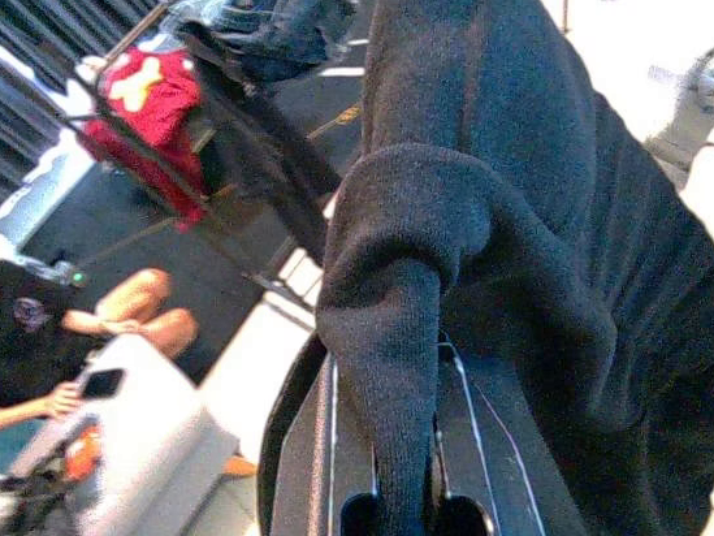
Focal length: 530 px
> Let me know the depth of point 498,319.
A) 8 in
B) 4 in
B
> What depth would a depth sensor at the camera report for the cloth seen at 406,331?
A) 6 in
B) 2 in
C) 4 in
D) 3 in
D
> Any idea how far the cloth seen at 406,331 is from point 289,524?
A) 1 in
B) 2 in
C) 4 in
A
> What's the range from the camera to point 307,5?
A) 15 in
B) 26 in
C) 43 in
C
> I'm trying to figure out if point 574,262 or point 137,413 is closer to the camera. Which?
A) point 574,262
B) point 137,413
A
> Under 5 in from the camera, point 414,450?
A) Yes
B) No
A
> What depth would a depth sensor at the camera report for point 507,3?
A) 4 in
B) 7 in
A
